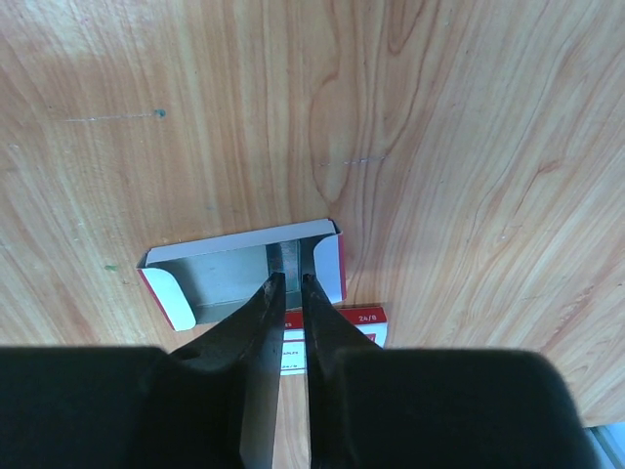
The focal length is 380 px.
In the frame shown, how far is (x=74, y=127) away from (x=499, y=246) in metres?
0.16

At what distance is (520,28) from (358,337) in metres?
0.09

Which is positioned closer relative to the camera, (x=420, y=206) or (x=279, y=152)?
(x=279, y=152)

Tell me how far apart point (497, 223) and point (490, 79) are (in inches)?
2.50

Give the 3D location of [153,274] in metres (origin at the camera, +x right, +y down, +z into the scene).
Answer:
(-0.054, 0.015, 0.132)

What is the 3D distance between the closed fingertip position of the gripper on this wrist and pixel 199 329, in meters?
0.06

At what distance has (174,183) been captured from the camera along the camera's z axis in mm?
121

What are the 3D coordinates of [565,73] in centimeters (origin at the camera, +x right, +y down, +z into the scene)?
(7.8, -4.8, 11.4)

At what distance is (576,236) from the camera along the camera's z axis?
0.17 metres

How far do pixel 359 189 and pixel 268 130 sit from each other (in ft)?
0.13

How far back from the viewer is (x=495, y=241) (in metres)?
0.16

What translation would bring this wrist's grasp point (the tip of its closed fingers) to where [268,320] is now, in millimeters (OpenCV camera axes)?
(-5, 4, -48)

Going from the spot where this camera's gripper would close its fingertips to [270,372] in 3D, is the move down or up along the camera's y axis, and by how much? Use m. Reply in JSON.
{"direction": "down", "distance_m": 0.021}

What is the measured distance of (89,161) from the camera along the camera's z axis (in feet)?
0.37

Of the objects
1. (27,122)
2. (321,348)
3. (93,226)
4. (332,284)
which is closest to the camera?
(321,348)

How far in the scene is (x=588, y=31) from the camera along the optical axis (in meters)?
0.11

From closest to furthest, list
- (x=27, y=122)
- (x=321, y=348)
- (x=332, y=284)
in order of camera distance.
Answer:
(x=321, y=348)
(x=27, y=122)
(x=332, y=284)

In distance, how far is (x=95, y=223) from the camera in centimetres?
12.7

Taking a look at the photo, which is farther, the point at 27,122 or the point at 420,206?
the point at 420,206

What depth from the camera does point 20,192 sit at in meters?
0.12

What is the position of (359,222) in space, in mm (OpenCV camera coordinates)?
(19, -4, 143)

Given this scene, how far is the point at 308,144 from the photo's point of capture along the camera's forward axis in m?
0.12

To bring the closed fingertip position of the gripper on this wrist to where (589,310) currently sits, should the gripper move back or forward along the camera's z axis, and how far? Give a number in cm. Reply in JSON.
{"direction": "forward", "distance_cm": 6.3}

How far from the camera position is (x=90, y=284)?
145 millimetres

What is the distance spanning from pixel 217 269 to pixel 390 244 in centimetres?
6.8

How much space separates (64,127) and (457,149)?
4.72 inches

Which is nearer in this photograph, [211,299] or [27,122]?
[27,122]
